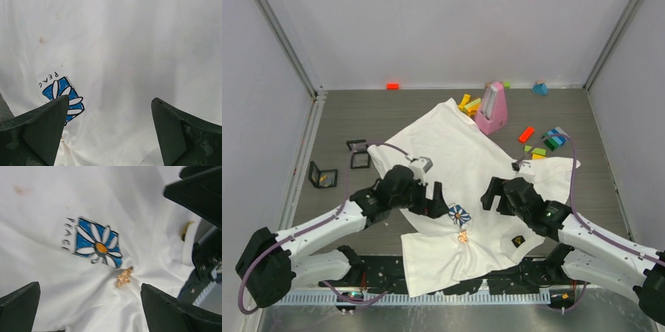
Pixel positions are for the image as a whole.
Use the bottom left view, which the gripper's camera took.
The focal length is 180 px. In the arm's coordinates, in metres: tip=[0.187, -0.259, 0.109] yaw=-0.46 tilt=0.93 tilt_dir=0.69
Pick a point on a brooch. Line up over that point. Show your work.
Brooch: pixel (123, 277)
Where the gripper would land: (56, 274)
Error right in the image ≈ 0.104 m
Error up in the image ≈ -0.007 m
Image right, in the arm's axes = (cos(yaw), sin(yaw)) = (cos(-0.46), sin(-0.46)) = (0.896, -0.444)
Image up, in the arm's axes = (-sin(yaw), cos(yaw)) = (0.444, 0.896)
Move = error right × image right + error up × image up = 0.104 × (0.896, -0.444) + (-0.007) × (0.444, 0.896) = (0.090, -0.052) m
Target = tip + move = (0.187, -0.259) + (0.090, -0.052) = (0.277, -0.311) m
Distance to move = √(0.090² + (-0.052)²) = 0.104 m
Lined up to begin with (within 0.02 m)? 0.104 ≥ 0.02, so no
